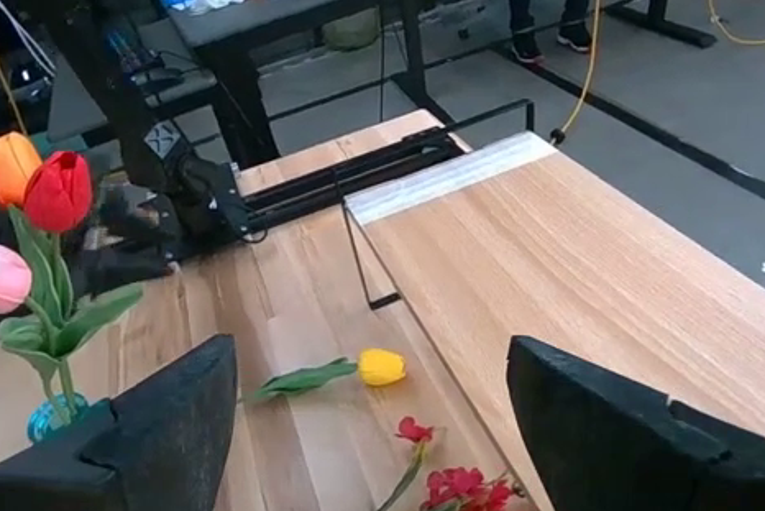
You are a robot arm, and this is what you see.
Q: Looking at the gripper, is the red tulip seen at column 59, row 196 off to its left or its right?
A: left
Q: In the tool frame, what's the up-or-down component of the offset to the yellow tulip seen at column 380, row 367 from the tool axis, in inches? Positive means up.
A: -8.3
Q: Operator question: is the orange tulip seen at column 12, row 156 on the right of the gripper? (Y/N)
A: N
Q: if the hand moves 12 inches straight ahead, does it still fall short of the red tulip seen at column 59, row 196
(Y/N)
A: N
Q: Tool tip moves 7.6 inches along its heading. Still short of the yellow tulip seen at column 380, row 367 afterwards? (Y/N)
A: Y
